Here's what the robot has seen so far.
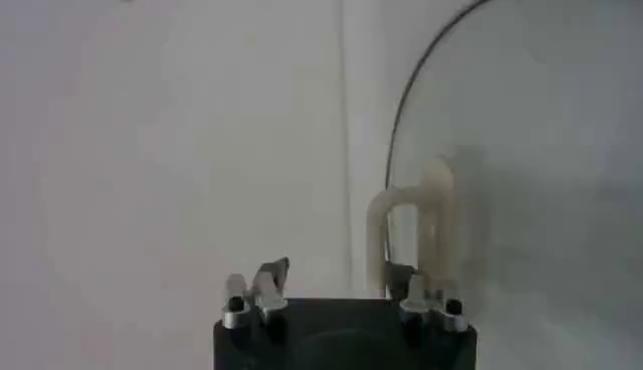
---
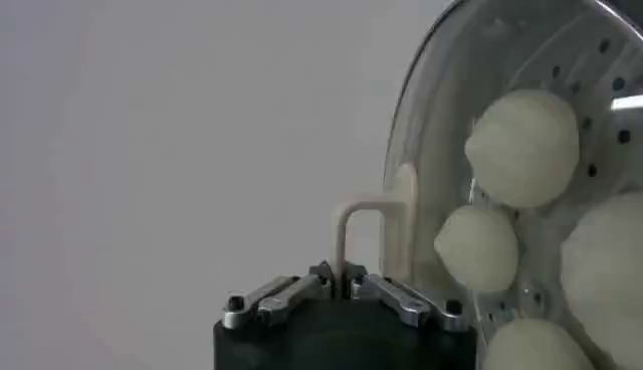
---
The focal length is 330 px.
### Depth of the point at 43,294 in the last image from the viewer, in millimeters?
558 millimetres

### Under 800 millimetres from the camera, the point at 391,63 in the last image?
yep

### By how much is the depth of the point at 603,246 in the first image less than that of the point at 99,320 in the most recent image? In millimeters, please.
437 millimetres

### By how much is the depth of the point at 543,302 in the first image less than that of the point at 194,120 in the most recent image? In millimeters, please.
341 millimetres

